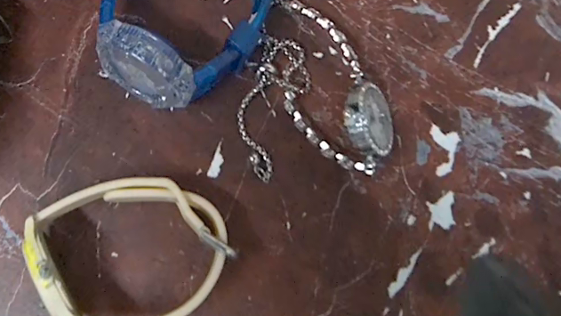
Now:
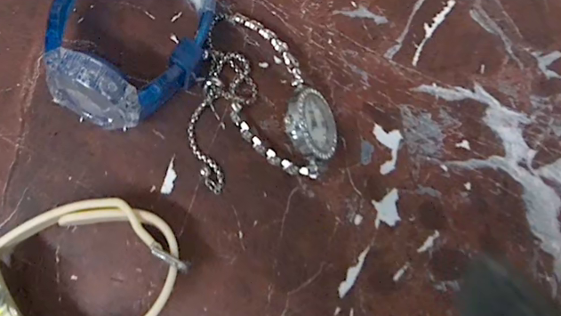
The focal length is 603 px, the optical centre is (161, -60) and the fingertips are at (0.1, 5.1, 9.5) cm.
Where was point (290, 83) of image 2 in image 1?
[347, 75]
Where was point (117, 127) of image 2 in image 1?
[166, 106]
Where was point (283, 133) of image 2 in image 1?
[337, 125]
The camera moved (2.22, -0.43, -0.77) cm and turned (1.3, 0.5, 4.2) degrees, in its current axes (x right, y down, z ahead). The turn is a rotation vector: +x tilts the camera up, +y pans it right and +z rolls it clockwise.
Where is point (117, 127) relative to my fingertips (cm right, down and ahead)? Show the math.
In image 1: (166, 106)
Lens distortion: small
Corrected for the turn = (166, 106) rotated by (-1.3, -0.5, -4.2) degrees = (173, 120)
Disparity in x = 173 − 117 = 56 px
Pixels from centre = 173 − 161 = 12 px
Depth = (focal length × move right − pixels from centre × move ahead) ÷ disparity = (603 × 2.22 − 12 × (-0.77)) ÷ 56 = (1338.66 − (-9.24)) ÷ 56 = 1347.9 ÷ 56 = 24.1 cm
Right of the camera ≈ -1.7 cm
Down from the camera ≈ 7.0 cm
Offset = (right, down, depth) − fingertips = (-1.7, 7.0, 24.1) − (0.1, 5.1, 9.5) = (-1.8, 1.9, 14.6) cm
Between the fingers? no
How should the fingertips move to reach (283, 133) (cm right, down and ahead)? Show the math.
In image 1: (337, 125)
Lens distortion: small
Corrected for the turn = (337, 125) rotated by (-1.3, -0.5, -4.2) degrees = (346, 126)
Disparity in x = 346 − 283 = 63 px
Pixels from centre = 346 − 161 = 185 px
Depth = (focal length × move right − pixels from centre × move ahead) ÷ disparity = (603 × 2.22 − 185 × (-0.77)) ÷ 63 = (1338.66 − (-142.45)) ÷ 63 = 1481.11 ÷ 63 = 23.5 cm
Right of the camera ≈ 4.8 cm
Down from the camera ≈ 7.0 cm
Offset = (right, down, depth) − fingertips = (4.8, 7.0, 23.5) − (0.1, 5.1, 9.5) = (4.7, 1.9, 14.0) cm
Between the fingers? no
